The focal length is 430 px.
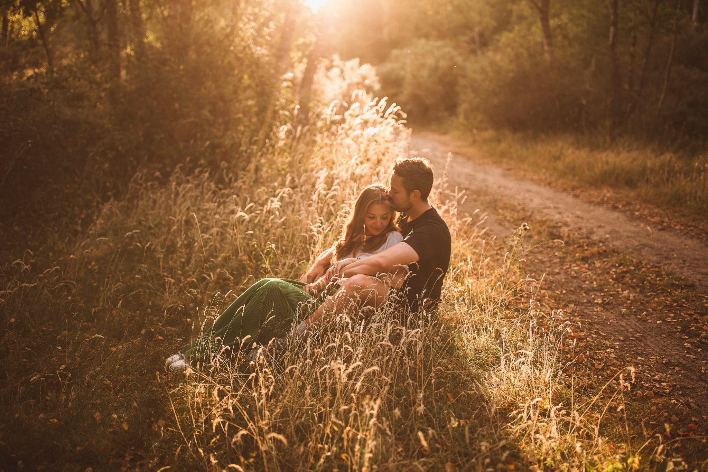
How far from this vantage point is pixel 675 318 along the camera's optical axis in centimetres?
413

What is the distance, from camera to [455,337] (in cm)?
365

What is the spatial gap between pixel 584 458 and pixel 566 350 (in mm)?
1639

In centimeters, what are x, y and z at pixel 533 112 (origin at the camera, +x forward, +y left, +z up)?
(1248, -526, 362)

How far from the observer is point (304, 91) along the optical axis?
10414mm

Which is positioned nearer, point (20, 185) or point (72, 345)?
point (72, 345)

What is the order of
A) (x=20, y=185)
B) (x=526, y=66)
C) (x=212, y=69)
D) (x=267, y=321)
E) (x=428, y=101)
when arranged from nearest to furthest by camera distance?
1. (x=267, y=321)
2. (x=20, y=185)
3. (x=212, y=69)
4. (x=526, y=66)
5. (x=428, y=101)

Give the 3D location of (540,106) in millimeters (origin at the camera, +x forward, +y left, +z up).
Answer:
(12250, -5341, 3705)

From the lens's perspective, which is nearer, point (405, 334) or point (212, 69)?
point (405, 334)

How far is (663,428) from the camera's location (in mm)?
2844

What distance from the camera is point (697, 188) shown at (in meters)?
6.96

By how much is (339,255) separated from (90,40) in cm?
701

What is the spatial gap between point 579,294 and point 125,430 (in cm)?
449

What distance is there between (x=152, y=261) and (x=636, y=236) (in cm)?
644

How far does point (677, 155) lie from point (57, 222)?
36.2 ft

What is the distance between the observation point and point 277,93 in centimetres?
777

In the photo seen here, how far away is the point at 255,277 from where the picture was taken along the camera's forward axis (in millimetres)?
4730

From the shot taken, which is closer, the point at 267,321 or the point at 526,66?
the point at 267,321

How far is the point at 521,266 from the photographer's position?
5426 mm

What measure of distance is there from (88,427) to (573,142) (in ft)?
37.0

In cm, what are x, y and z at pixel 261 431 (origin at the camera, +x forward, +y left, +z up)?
(268, 58, -123)

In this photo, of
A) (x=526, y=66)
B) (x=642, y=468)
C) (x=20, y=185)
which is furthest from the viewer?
(x=526, y=66)

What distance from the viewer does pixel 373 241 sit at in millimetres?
3662
